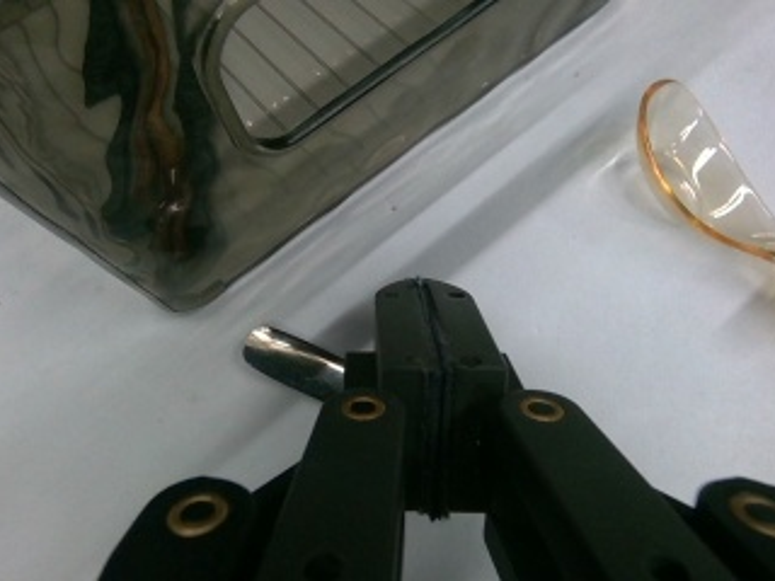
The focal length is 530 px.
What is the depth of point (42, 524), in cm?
11.1
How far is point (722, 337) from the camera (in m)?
0.11
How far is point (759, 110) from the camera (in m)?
0.13
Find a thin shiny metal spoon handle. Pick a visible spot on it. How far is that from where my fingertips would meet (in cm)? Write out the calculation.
Where the fingertips would meet: pixel (417, 325), depth: about 11.4 cm
Thin shiny metal spoon handle: pixel (294, 359), depth: about 11.7 cm
Ahead = object depth - fingertip depth = 11.7 - 11.4 = 0.3 cm
Right of the fingertips: about -2.7 cm
Down from the fingertips: about 0.8 cm
Total distance = sqrt(ahead^2 + right^2 + down^2) = sqrt(0.3^2 + (-2.7)^2 + 0.8^2) = 2.8 cm
